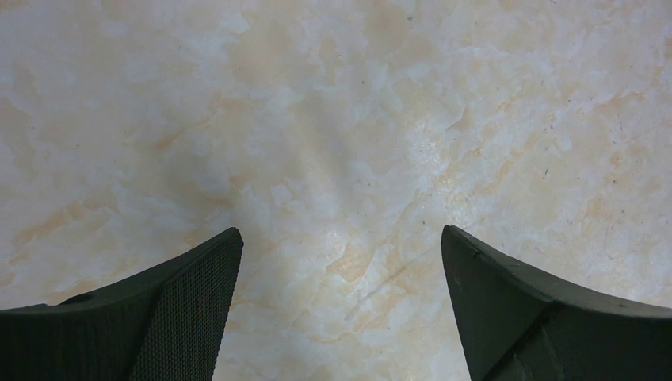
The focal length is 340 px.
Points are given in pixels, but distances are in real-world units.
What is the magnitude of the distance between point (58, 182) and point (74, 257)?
0.055 metres

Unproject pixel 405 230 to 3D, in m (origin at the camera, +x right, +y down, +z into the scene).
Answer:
(0.053, 0.033, 0.284)

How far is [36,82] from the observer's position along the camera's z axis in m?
0.232

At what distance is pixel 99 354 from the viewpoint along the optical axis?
0.203 feet

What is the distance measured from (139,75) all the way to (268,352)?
0.755 feet

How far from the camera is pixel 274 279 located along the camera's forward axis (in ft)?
0.885

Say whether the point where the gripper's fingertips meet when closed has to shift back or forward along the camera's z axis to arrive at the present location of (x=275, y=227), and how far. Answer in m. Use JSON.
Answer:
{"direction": "forward", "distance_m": 0.117}

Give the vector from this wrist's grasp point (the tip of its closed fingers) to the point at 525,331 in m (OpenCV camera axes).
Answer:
(0.044, 0.014, -0.069)

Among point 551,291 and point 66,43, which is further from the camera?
point 66,43

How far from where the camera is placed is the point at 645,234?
323 millimetres

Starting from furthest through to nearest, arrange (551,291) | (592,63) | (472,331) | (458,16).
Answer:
(592,63) → (458,16) → (472,331) → (551,291)

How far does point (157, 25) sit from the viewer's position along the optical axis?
24.1cm

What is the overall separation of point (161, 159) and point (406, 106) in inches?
7.54

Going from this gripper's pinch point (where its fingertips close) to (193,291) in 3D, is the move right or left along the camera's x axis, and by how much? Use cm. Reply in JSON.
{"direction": "left", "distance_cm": 4.3}

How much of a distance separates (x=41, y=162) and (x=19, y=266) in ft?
0.248

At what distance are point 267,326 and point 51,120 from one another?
0.216 meters

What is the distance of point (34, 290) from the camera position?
0.796ft

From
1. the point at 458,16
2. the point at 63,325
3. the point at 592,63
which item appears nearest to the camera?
the point at 63,325

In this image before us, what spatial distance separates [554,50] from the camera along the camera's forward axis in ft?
0.958

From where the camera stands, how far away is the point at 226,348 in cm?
26.8

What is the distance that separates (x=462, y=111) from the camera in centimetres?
28.3

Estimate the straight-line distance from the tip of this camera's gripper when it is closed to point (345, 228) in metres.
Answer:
0.127

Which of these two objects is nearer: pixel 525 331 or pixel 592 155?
pixel 525 331

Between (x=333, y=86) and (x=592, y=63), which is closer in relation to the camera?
(x=333, y=86)

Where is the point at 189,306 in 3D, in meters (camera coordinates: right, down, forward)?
(-0.043, 0.033, 0.097)

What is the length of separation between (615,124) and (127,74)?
0.407 m

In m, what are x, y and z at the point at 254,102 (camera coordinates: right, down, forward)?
(-0.065, -0.066, 0.256)
